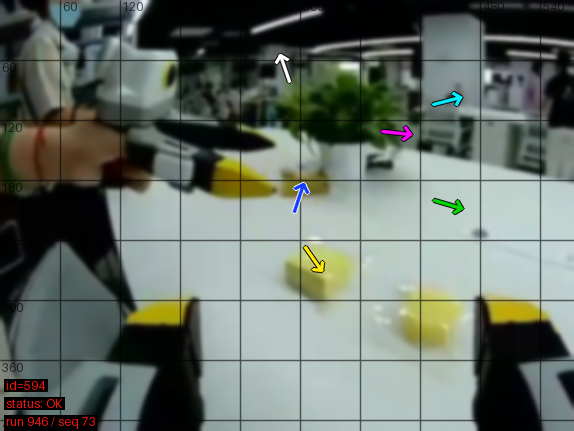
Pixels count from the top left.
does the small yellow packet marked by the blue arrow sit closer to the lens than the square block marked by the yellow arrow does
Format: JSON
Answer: {"result": false}
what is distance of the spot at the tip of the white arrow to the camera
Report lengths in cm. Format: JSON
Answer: {"result_cm": 544.9}
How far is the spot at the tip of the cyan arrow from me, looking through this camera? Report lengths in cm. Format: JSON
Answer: {"result_cm": 445.0}
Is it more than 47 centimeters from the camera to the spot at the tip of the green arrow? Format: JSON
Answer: {"result": true}
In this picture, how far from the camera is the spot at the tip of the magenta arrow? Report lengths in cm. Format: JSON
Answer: {"result_cm": 381.8}
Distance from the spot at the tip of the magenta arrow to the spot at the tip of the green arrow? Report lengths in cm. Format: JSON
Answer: {"result_cm": 359.0}
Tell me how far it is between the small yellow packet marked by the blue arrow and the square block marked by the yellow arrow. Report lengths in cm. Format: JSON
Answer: {"result_cm": 40.8}
